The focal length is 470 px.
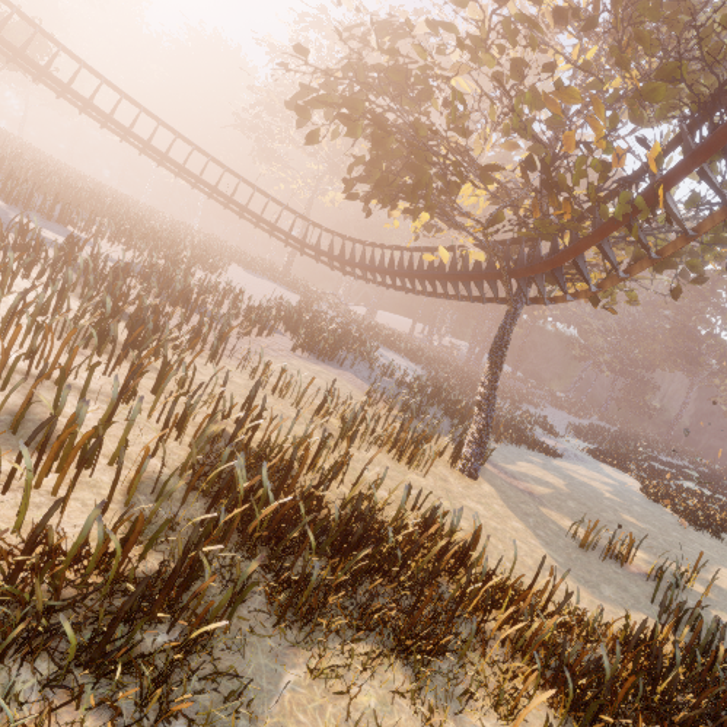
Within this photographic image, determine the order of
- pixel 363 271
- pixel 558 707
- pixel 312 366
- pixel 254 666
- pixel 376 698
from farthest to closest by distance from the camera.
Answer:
pixel 363 271 > pixel 312 366 > pixel 558 707 > pixel 376 698 > pixel 254 666

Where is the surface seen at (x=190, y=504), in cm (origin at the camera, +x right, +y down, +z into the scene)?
(-253, 211, 706)

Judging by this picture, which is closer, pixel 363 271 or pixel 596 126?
pixel 596 126

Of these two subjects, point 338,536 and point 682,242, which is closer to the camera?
point 338,536

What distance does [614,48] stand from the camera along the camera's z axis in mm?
10476

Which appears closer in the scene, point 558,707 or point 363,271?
point 558,707

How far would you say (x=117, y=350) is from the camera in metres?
11.2

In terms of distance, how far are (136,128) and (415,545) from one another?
280 ft

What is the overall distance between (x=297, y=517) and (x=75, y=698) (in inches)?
165

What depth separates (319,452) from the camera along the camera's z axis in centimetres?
1032

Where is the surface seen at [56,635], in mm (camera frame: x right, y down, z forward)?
(-2542, 2287, 4022)

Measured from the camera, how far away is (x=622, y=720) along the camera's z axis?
6.35 meters

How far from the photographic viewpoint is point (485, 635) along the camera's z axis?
24.7ft

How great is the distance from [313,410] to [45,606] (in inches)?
393

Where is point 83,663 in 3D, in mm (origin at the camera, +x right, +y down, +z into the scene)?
(-2379, 2589, 4103)

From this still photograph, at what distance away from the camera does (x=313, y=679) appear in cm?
527

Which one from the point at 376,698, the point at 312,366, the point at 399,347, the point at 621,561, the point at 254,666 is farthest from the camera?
the point at 399,347

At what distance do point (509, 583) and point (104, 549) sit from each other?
7395 mm

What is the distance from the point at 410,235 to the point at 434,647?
6114 cm

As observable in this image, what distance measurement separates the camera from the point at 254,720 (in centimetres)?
456

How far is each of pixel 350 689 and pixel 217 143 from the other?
3106 inches

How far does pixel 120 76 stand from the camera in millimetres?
79412

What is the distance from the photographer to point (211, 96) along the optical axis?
75.2m
